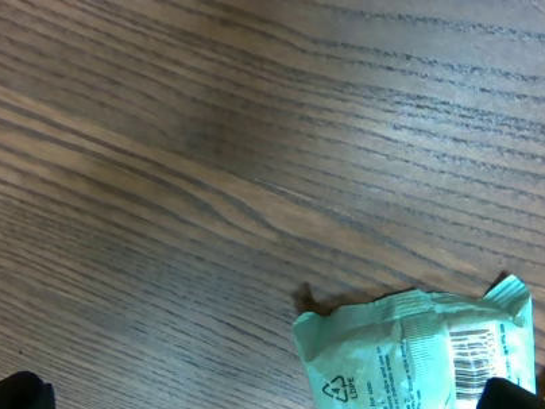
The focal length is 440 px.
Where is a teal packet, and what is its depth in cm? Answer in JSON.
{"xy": [404, 355], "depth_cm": 14.6}
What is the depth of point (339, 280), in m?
0.163
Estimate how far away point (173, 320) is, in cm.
17.6
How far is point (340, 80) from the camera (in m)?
0.144
